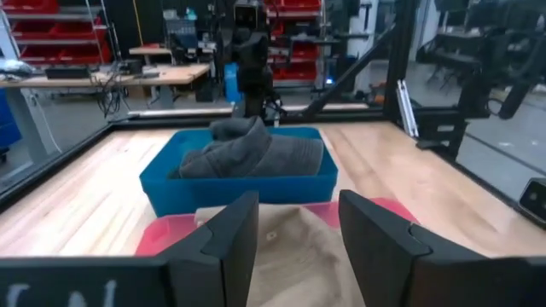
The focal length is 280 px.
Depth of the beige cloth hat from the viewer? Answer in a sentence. I'd estimate 21.5 cm.
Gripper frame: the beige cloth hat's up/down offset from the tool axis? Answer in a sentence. Offset is 10.7 cm down.
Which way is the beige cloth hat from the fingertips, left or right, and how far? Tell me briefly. Probably 1.2 cm right.
